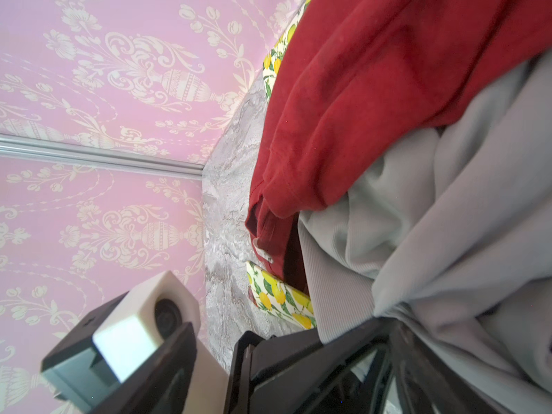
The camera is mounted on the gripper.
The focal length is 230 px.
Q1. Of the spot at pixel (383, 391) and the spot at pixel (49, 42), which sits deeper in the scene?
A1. spot at pixel (49, 42)

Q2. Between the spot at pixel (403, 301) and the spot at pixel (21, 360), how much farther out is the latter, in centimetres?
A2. 41.9

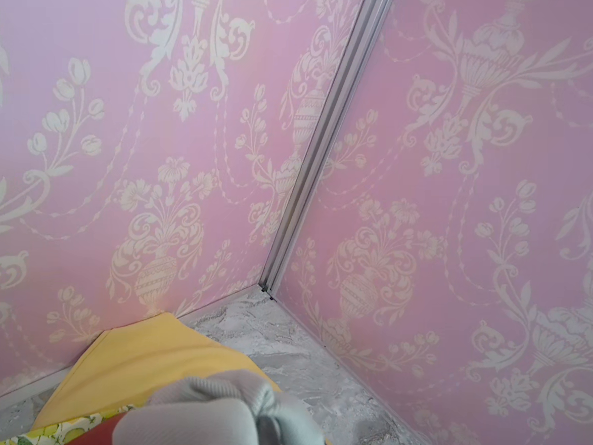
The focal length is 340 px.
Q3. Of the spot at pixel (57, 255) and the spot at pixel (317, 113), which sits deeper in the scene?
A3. spot at pixel (317, 113)

